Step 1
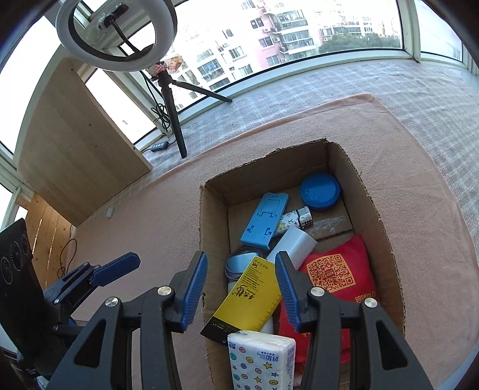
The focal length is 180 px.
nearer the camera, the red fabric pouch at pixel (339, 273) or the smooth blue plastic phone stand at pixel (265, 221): The red fabric pouch.
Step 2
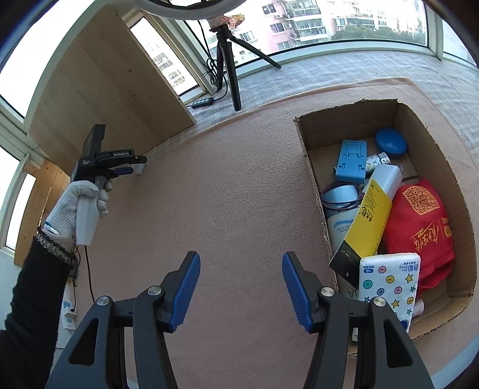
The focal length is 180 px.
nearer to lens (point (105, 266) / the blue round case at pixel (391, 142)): The blue round case at pixel (391, 142).
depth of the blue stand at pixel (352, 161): 7.5in.
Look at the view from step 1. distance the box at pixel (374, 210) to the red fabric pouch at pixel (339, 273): 2.5in.
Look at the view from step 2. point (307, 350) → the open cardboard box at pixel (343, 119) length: 11.2in.
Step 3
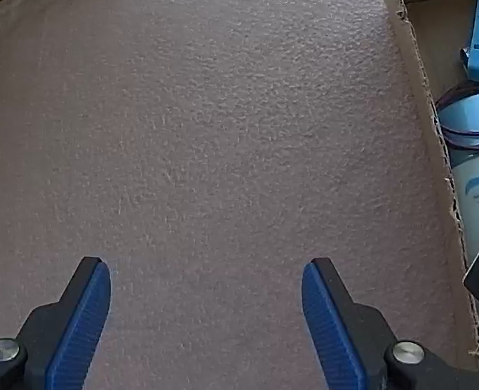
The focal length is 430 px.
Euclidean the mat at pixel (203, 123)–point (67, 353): 7.6in.
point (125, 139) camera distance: 10.7in.
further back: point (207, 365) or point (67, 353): Point (207, 365).
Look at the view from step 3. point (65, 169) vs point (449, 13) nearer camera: Point (449, 13).
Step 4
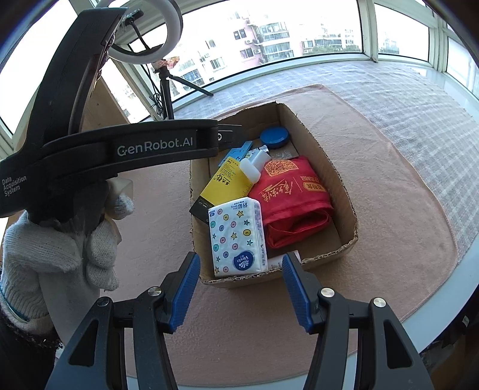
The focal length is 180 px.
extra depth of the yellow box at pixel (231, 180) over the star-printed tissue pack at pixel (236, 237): 2.4in.
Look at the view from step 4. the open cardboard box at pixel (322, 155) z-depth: 7.9in.
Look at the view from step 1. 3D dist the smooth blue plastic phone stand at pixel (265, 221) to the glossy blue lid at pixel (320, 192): 2.9in.
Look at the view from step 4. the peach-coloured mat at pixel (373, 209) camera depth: 8.1in.
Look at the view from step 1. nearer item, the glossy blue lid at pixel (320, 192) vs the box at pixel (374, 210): The box.
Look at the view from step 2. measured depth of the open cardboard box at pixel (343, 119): 7.6in.
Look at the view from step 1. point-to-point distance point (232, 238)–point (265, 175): 3.7in.
